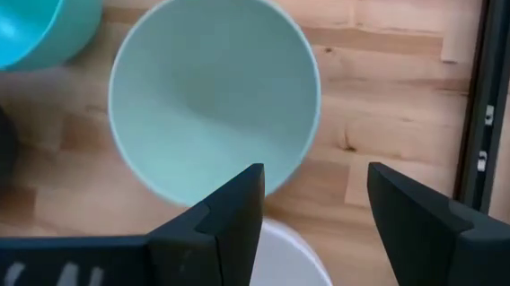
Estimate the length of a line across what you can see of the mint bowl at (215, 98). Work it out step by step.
Real span: about 15.1 cm
Opposite edges: (108, 110), (318, 79)
Apparent span = sqrt((318 - 108)^2 + (110 - 79)^2) = 212 px
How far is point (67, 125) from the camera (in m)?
0.300
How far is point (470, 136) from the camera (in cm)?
23.5
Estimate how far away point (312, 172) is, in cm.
26.7
